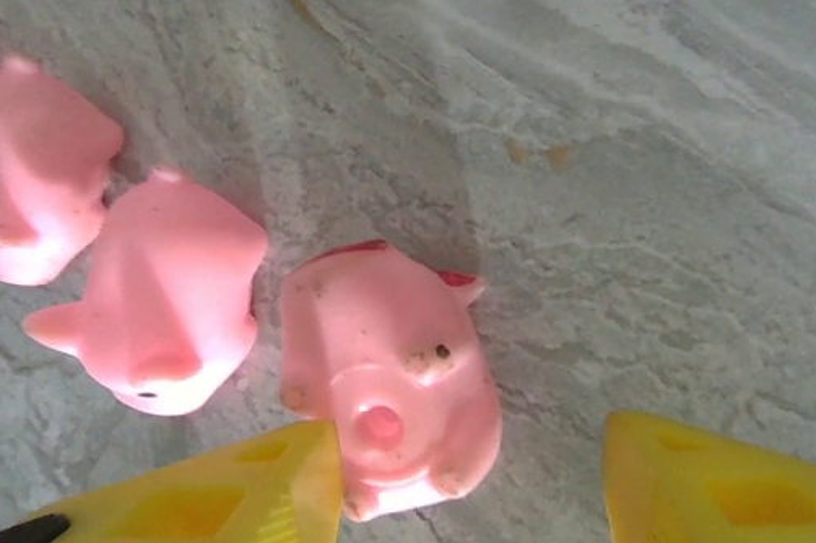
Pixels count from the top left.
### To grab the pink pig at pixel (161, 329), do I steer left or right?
Left

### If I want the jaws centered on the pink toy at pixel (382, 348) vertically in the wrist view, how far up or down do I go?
Up by 0.5 inches

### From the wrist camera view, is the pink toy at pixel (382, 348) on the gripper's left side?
Yes

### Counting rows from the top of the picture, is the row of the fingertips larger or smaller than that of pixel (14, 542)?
Smaller

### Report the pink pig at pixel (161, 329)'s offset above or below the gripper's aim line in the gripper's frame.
Up by 0.2 inches

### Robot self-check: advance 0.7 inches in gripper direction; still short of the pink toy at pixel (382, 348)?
No

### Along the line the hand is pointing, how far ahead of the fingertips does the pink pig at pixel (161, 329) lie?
About 0.9 inches

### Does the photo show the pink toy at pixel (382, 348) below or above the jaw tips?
Above

